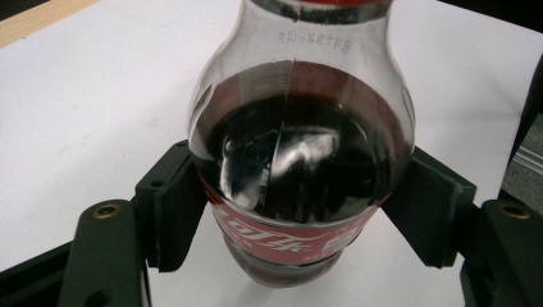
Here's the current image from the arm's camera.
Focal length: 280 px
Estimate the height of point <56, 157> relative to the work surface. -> Its height is 0 mm.
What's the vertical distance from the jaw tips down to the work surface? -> I'd estimate 102 mm.
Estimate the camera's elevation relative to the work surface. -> It's 202 mm up.
